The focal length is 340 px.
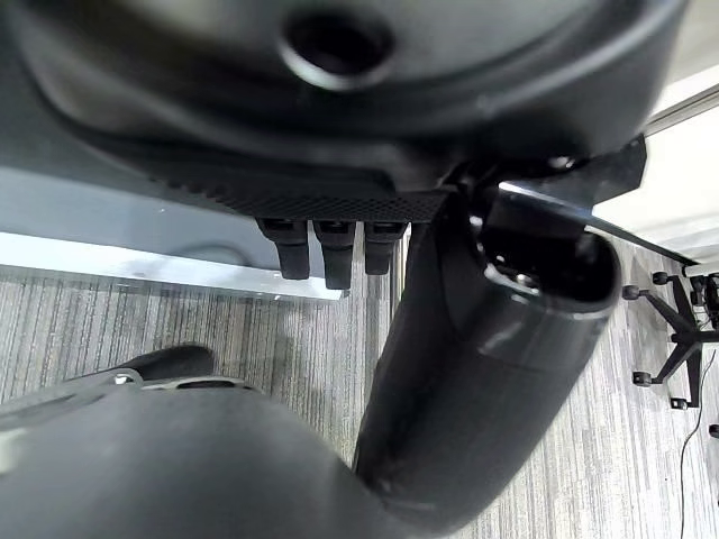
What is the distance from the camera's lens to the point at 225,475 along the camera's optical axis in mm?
91

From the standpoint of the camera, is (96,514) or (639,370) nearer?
(96,514)

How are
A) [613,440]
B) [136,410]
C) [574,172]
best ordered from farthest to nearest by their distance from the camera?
[613,440]
[136,410]
[574,172]

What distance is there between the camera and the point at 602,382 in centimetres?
122.3

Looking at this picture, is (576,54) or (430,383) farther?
(430,383)

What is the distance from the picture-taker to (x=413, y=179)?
2.56 inches

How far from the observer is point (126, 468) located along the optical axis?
0.292 feet

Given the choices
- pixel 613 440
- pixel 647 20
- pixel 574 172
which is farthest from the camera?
pixel 613 440

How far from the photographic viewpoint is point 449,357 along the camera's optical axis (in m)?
0.07

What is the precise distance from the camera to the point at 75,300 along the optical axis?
526 mm

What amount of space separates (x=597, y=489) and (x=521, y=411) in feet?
4.65

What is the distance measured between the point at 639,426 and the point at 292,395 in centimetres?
140.3

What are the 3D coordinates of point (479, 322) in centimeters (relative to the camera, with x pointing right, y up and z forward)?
(1.9, -0.7, 6.0)

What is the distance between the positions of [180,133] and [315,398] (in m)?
0.69

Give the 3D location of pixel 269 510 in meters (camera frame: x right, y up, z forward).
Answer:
(-0.025, -0.054, 0.081)

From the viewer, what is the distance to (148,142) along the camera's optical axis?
0.185 feet

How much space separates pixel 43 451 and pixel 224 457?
0.06 metres

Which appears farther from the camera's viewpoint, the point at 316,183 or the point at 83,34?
the point at 316,183

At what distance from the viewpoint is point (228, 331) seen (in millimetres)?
626

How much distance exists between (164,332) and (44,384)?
6.54 inches

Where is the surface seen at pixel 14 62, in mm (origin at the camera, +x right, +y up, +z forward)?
(-53, 33, 48)

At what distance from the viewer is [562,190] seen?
61mm

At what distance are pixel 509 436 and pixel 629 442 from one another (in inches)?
63.43
